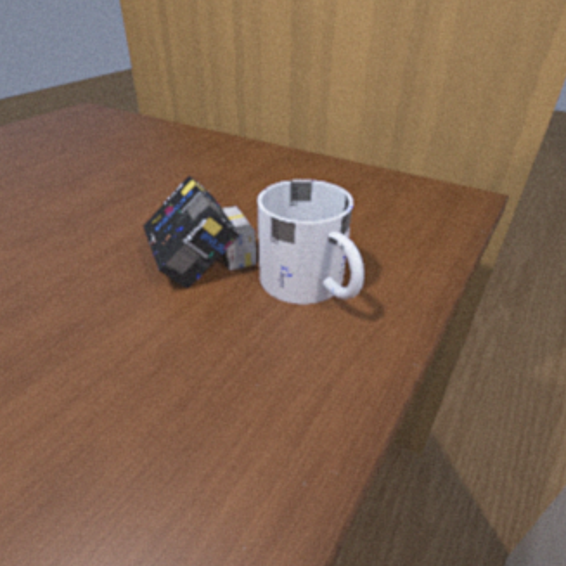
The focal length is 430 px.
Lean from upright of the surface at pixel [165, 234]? 50 deg
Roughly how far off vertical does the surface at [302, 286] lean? 1 deg
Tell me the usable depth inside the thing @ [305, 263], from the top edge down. 8.5 cm
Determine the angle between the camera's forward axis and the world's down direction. 53 deg
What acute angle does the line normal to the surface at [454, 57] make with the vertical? 90 deg
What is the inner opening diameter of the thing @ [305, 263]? 8.1 cm
